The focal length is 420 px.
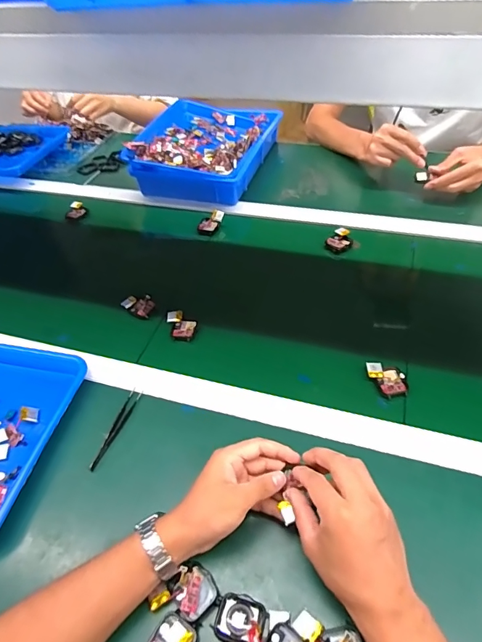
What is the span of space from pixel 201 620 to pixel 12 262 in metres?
1.003

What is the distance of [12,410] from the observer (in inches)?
21.57

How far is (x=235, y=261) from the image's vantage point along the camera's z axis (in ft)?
4.261

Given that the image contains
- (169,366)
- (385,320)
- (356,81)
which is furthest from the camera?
(385,320)

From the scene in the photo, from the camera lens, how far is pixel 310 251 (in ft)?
2.531

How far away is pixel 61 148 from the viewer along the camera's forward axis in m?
1.047

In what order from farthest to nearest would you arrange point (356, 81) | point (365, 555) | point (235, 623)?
point (235, 623) → point (365, 555) → point (356, 81)

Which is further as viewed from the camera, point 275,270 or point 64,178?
point 275,270

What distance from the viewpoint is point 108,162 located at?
101.2cm

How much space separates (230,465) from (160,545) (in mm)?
93

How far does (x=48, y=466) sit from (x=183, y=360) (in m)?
0.216

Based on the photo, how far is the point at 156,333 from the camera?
24.89 inches

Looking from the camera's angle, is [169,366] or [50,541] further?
[169,366]

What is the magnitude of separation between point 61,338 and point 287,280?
30.98 inches

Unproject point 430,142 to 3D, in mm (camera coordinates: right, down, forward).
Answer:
(454, -429, 1015)

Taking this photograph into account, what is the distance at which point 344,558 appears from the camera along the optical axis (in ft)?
1.102

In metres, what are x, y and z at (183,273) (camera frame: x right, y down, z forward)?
(-0.174, -0.144, 1.280)

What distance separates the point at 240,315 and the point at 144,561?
3.318 feet

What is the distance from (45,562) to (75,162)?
888 millimetres

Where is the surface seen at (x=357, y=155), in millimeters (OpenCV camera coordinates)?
(244, -348, 890)

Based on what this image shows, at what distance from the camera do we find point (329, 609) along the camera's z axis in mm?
392

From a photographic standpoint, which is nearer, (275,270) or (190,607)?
(190,607)

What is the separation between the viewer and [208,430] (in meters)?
0.535
